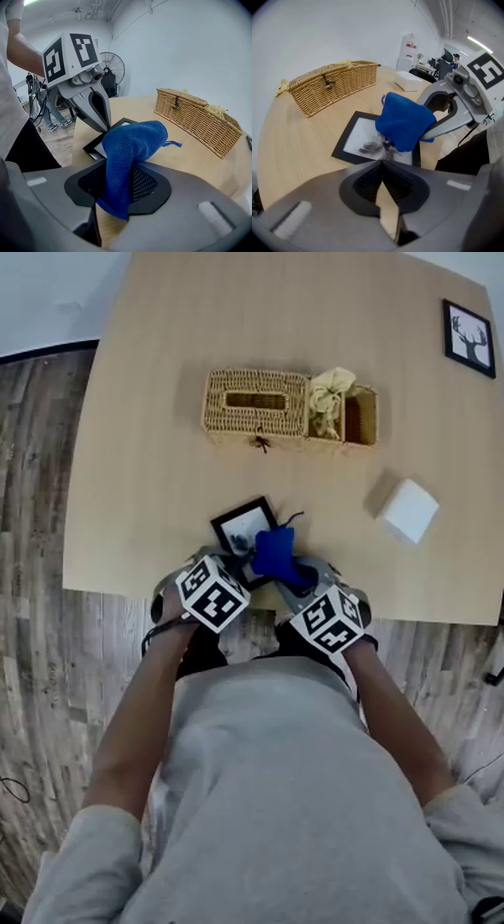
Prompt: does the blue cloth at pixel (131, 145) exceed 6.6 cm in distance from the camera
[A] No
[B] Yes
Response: B

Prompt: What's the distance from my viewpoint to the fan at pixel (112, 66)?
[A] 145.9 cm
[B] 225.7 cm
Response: A

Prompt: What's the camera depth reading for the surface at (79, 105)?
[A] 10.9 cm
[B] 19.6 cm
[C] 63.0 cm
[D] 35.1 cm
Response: A

